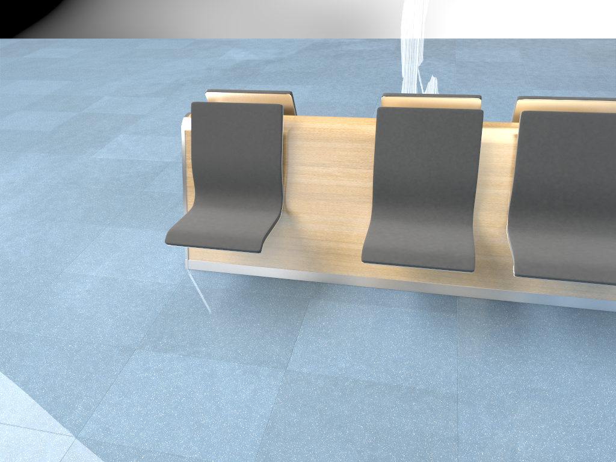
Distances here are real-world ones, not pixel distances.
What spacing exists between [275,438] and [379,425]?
412 millimetres

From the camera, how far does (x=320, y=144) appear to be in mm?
2720

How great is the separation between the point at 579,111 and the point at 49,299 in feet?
9.44

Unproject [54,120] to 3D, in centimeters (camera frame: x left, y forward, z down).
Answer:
(249, 525, -109)

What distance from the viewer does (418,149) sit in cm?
255

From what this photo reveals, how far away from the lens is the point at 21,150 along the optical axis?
15.3ft

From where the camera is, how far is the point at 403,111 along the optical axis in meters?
2.53

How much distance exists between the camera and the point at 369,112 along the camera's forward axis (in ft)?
16.3

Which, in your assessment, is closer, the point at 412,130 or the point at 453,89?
the point at 412,130

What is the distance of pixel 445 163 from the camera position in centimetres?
253

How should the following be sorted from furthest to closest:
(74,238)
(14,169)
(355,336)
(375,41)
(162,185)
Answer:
(375,41) → (14,169) → (162,185) → (74,238) → (355,336)

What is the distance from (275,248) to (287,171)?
1.39ft

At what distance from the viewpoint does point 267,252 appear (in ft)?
9.57

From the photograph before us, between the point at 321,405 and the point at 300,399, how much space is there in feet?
0.31

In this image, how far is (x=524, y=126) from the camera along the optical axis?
2.42 metres

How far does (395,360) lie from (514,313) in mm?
674

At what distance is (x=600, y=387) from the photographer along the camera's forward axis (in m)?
2.20

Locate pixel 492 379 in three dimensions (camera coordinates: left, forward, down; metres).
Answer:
(-0.78, 2.27, 0.63)

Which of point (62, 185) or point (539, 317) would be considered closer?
point (539, 317)

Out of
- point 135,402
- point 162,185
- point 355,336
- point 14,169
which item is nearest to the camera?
point 135,402

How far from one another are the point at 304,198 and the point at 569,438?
5.24ft

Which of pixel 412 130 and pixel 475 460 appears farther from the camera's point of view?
pixel 412 130

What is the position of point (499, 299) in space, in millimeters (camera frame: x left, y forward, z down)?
(-963, 2682, 346)
